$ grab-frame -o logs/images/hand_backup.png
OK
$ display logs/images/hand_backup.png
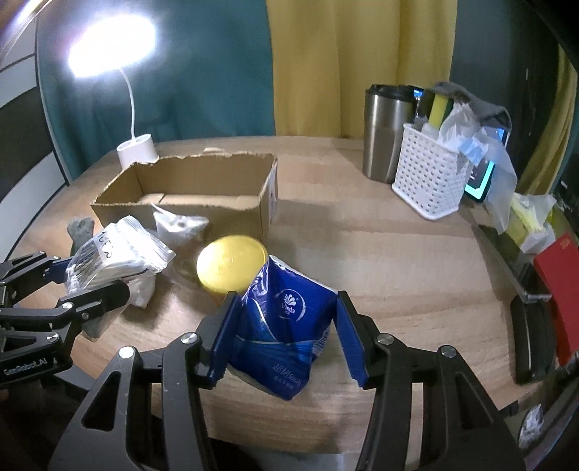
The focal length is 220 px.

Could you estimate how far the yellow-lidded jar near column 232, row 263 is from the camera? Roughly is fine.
16 cm
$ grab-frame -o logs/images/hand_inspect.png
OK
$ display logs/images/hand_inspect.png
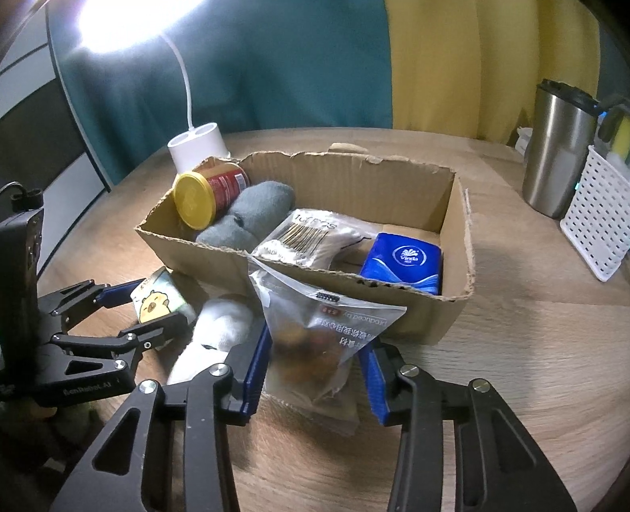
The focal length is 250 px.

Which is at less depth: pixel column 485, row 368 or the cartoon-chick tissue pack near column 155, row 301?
pixel column 485, row 368
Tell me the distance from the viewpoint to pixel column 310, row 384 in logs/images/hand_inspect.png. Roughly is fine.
10 cm
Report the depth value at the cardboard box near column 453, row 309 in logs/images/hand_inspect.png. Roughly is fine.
10 cm
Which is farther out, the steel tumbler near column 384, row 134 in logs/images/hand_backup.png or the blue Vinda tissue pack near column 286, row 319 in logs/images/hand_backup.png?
the steel tumbler
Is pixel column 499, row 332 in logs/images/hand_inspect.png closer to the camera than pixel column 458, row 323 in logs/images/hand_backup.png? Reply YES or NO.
YES
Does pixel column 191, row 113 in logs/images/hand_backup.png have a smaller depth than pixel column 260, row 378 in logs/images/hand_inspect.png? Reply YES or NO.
NO
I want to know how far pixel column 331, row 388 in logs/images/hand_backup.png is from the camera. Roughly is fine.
14 cm
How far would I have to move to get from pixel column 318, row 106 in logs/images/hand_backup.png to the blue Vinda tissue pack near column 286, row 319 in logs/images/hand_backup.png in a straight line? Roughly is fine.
50 cm
